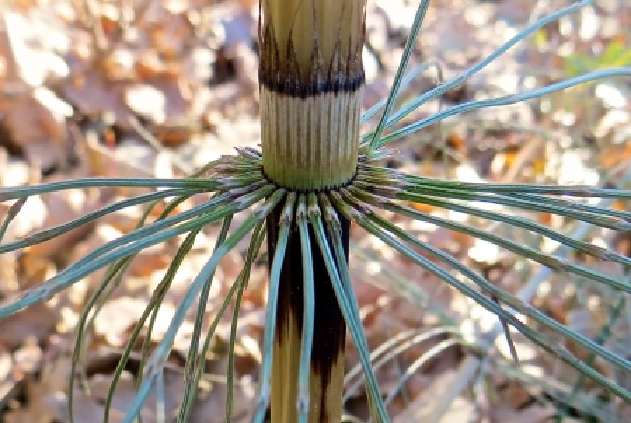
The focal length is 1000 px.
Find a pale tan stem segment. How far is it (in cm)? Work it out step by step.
Position in the image: (310, 139)
Opposite edges: (264, 157), (359, 116)
Apparent span = sqrt((359 - 264)^2 + (157 - 116)^2) = 103 px
True span ≈ 1.3 cm
Depth = focal length * true span / apparent span = 1000 * 1.3 / 103 = 12.6 cm
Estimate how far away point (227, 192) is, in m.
0.128
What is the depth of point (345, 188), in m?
0.129
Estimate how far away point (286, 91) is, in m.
0.123
